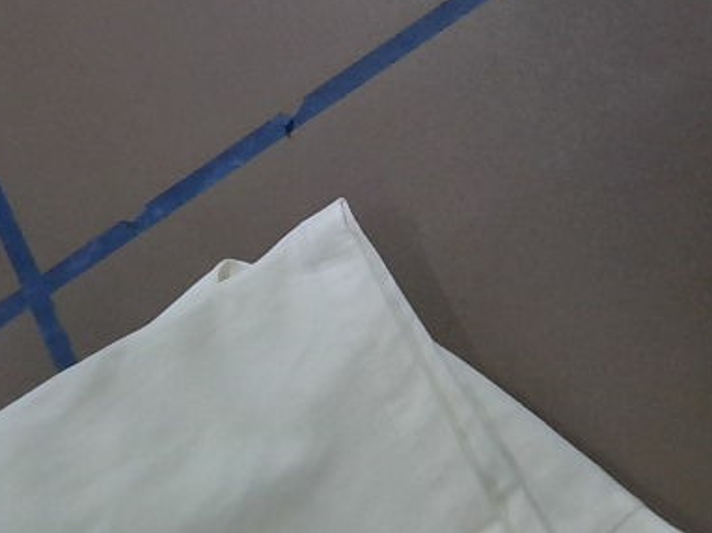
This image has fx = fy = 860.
Input: Tell me how far into the scene the spot at pixel (360, 375) sits, measured from the camera.
Output: ~31.0 centimeters
Input: Determine the distance from the spot at pixel (172, 224) to the spot at pixel (127, 97).
Output: ~6.5 centimeters
Input: what is distance of the spot at pixel (127, 97) to the camera
Output: ~37.0 centimeters
Input: Please verify whether the lens is less than 38 centimeters from the spot at pixel (412, 524).
Output: yes
Input: What's the length of the vector from the spot at pixel (412, 524) to the spot at pixel (94, 181)?
Output: ~19.2 centimeters
Input: Tell me how far into the scene the spot at pixel (539, 131) sits, measured from the camera.
Output: ~32.0 centimeters
Input: Give me the range from the camera to the spot at pixel (94, 181).
Output: ~36.3 centimeters
Input: How far off is the spot at pixel (172, 224) from whoever took this picture?
Output: ~34.8 centimeters
